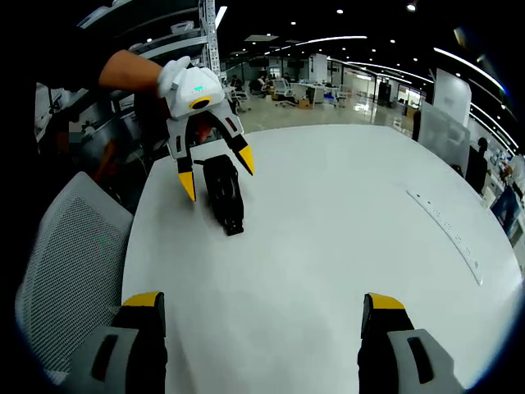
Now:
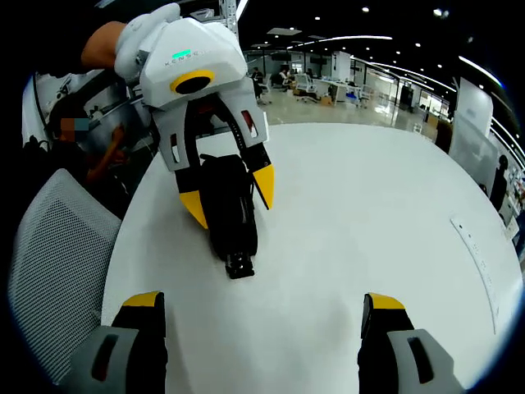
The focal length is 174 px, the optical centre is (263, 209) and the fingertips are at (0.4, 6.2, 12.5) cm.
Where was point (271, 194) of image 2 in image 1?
[252, 168]
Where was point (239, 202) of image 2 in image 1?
[230, 180]
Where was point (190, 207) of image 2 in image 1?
[186, 185]
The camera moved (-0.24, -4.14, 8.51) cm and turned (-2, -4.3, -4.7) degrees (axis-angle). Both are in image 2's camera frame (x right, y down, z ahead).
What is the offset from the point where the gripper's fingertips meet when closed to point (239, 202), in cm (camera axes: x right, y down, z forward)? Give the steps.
In image 1: (230, 180)
Lens distortion: small
With the camera's turn undone = (230, 180) rotated by (2, 4.3, 4.7) degrees = (246, 172)
Shift in y = 172 - 202 = -30 px
Pixels from centre = 172 - 209 = -37 px
Depth = (focal length * move down - pixels from centre * move ahead) / shift = (174 * (-4.14) - (-37) * 8.51) / (-30) = (-720.36 - (-314.87)) / (-30) = -405.49 / (-30) = 13.5 cm
Right of the camera = (x - centre x) * depth / focal length = (239 - 263) * 13.5 / 174 = -1.9 cm
Down from the camera = (y - centre y) * depth / focal length = (202 - 209) * 13.5 / 174 = -0.5 cm
From the fingertips = (right, down, depth) - fingertips = (-1.9, -0.5, 13.5) - (0.4, 6.2, 12.5) = (-2.3, -6.7, 1.0) cm
Between the fingers? no
